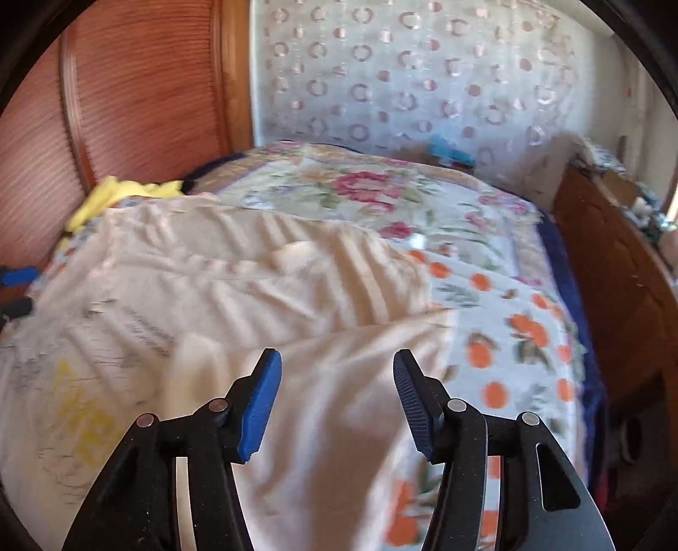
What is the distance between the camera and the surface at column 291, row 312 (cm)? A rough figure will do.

Roughly 18 cm from the viewpoint.

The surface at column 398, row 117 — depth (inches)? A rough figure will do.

59 in or so.

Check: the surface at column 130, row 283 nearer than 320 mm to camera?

yes

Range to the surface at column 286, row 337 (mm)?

Looks like 164 mm.

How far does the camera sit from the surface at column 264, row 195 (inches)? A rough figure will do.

The depth is 31 in.

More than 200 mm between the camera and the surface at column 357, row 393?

no

